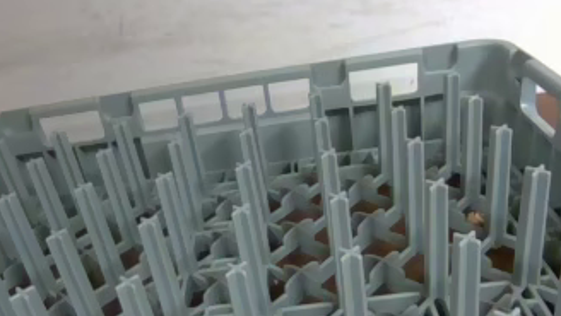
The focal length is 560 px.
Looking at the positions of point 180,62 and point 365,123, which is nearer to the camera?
point 365,123

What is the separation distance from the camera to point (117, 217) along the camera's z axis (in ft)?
1.485

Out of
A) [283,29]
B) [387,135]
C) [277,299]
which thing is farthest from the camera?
[283,29]

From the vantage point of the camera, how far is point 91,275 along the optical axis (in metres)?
0.413

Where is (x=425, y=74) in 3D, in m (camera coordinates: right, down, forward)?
(0.125, -0.072, 0.493)

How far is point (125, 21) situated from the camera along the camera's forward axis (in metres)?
0.577

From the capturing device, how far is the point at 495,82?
47.4cm

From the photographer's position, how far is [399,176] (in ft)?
1.431

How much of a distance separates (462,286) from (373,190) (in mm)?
188

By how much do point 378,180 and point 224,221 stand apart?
0.429ft

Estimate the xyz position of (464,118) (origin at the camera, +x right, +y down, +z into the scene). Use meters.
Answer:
(0.155, -0.032, 0.476)

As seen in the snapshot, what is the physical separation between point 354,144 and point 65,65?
0.318 meters

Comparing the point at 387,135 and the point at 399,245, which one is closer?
the point at 399,245

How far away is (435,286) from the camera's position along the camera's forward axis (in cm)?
33.3

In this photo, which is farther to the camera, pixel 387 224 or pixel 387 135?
pixel 387 135

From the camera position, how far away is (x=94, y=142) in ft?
1.671

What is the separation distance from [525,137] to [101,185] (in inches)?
14.29

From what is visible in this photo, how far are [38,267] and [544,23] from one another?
1.750 feet

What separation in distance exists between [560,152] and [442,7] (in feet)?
0.812

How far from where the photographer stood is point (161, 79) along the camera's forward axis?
23.69 inches

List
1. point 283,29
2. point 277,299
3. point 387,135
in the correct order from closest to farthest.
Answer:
point 277,299 < point 387,135 < point 283,29

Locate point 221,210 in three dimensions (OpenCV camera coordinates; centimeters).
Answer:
(-5.0, 4.5, 46.4)

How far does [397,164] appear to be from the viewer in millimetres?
443
